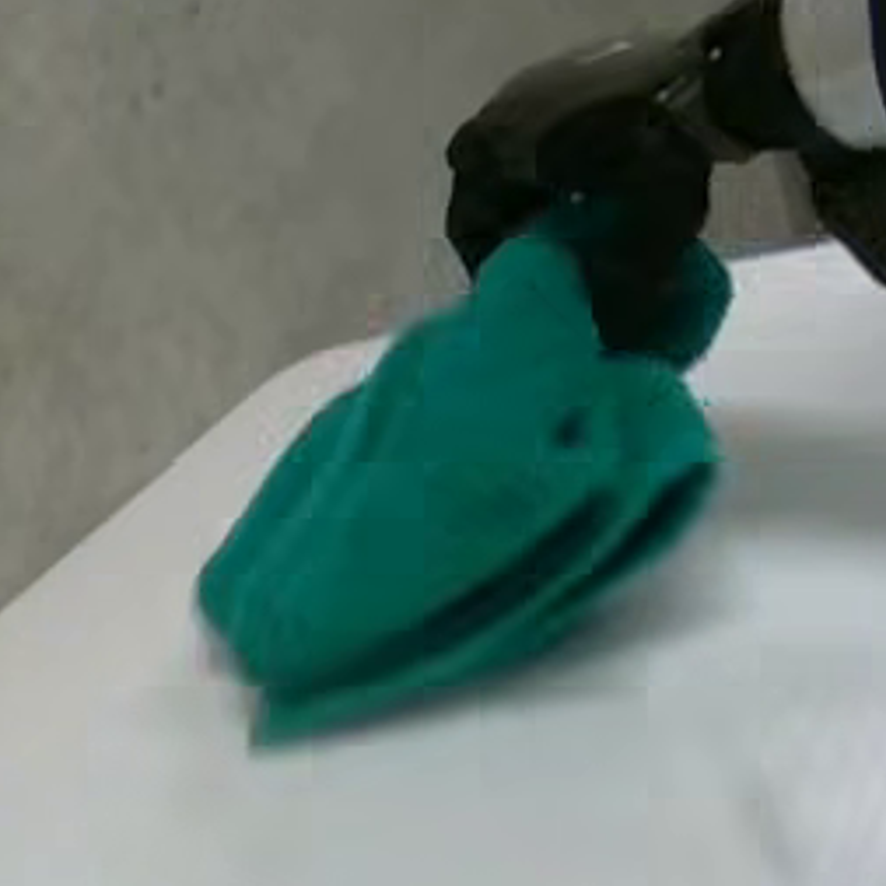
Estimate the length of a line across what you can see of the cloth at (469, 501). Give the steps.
Physical size ≈ 24.2 cm
Opposite edges: (256, 692), (723, 275)
Size in the image = sqrt((723 - 256)^2 + (692 - 275)^2) = 626 px
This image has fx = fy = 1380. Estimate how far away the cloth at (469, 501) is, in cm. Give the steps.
Distance = focal length * physical size / size in the image = 1380 * 24.2 / 626 = 53.3 cm
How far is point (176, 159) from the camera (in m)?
0.927
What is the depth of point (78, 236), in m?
0.861
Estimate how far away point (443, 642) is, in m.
0.501
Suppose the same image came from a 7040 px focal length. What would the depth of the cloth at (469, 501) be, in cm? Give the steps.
Distance = focal length * physical size / size in the image = 7040 * 24.2 / 626 = 272.2 cm
